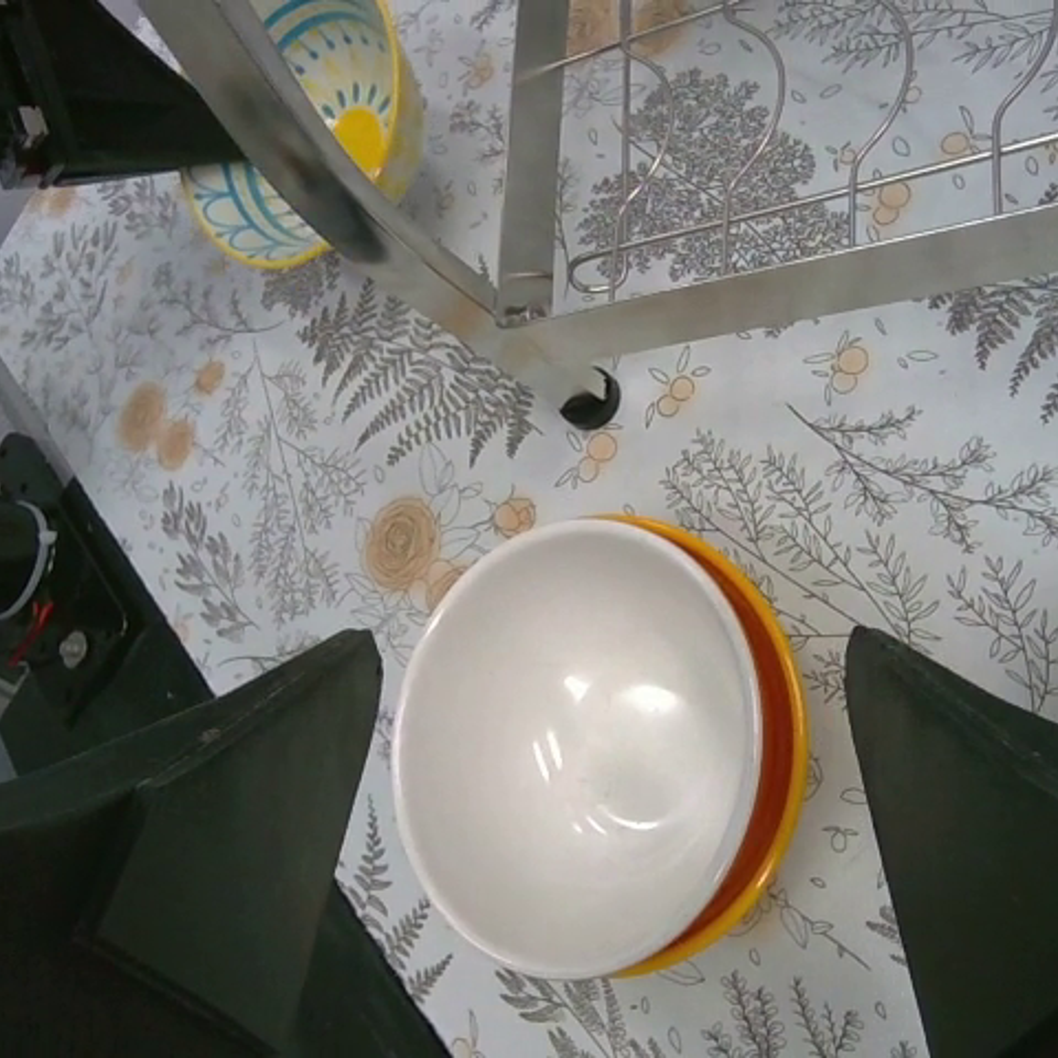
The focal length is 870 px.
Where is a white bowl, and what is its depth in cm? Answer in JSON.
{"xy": [580, 728], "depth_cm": 27.0}
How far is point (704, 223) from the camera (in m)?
0.32
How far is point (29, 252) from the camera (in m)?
0.58
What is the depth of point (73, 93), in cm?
31.9
